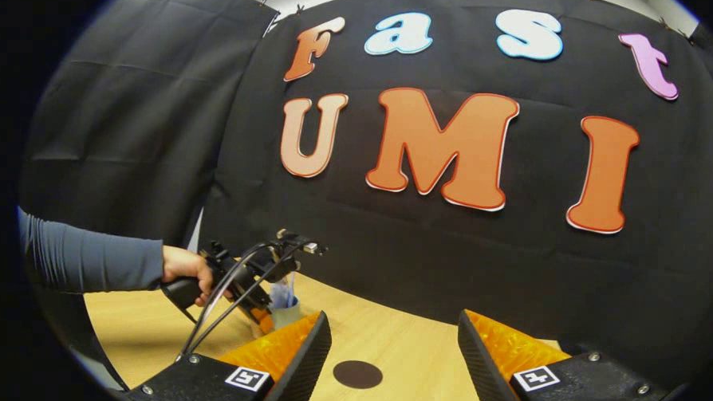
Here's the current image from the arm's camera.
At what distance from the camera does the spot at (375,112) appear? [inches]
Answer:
Estimated at 25.8 inches.
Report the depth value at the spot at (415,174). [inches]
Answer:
Depth: 23.6 inches.
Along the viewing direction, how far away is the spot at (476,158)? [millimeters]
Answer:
Looks like 515 millimeters.
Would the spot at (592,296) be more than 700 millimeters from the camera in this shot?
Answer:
no
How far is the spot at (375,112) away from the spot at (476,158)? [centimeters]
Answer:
About 30.9 centimeters.
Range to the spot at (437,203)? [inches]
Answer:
Roughly 22.7 inches.
